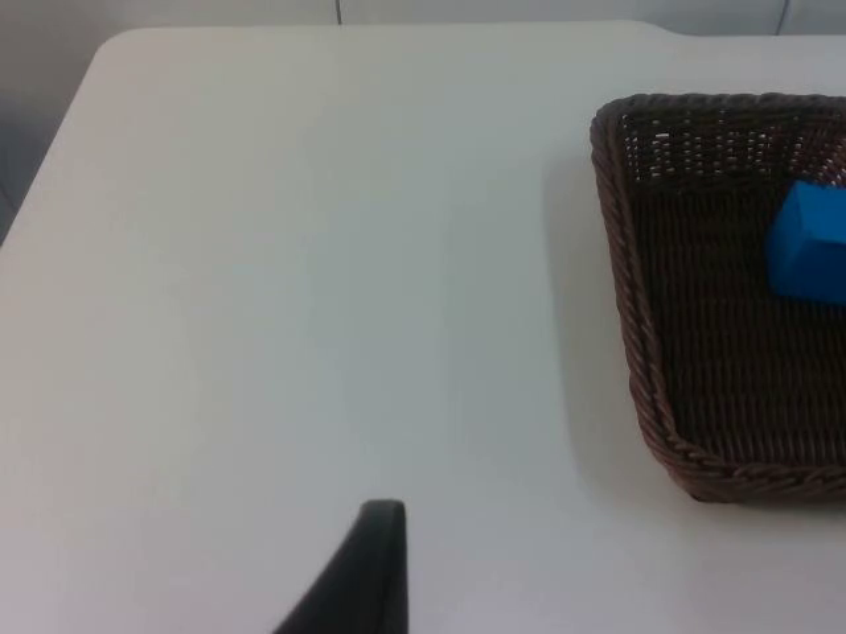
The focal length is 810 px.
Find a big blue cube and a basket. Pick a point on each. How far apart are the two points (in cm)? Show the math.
Big blue cube: pixel (809, 245), depth ≈ 46.6 cm
Basket: pixel (623, 291), depth ≈ 43.8 cm
Offset in the image plane ≈ 11.6 cm
Depth offset = 46.6 - 43.8 = 2.8 cm
Straight-line distance = √(offset in the image plane² + depth offset²) = √(11.6² + 2.8²) = 11.9 cm
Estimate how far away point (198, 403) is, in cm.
47.5
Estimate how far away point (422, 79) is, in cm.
67.9
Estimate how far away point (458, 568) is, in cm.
40.9
